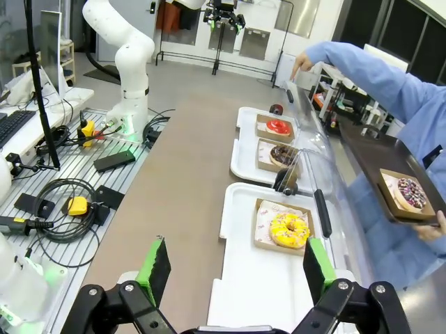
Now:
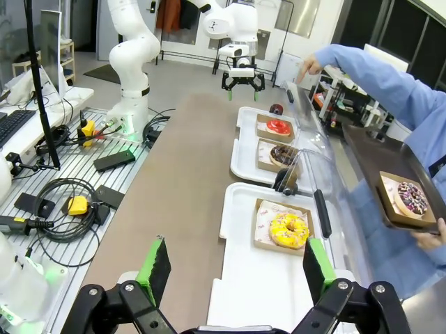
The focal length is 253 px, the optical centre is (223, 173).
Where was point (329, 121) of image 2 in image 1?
[329, 121]
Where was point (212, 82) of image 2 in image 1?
[211, 82]
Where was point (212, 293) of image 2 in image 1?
[213, 294]
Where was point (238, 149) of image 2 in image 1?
[238, 149]
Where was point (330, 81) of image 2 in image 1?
[330, 81]
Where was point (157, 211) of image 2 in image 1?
[157, 211]
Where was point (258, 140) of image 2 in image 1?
[258, 140]
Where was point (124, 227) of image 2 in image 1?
[124, 228]
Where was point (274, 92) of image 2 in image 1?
[273, 92]
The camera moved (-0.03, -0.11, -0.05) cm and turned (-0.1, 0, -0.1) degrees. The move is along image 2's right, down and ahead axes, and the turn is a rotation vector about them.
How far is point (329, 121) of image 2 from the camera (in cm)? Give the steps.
Same point in image 1: (329, 121)
Lens distortion: too large to triangulate
Depth by eye ~ 311.7 cm
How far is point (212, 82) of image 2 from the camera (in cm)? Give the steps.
Same point in image 1: (211, 82)
Lens distortion: small
Corrected for the turn = (211, 82) rotated by (0.1, 0, 0.1) degrees = (211, 81)
Parallax in x = 211 - 212 = -1 px, too small to triangulate
Depth by eye ~ 361.2 cm
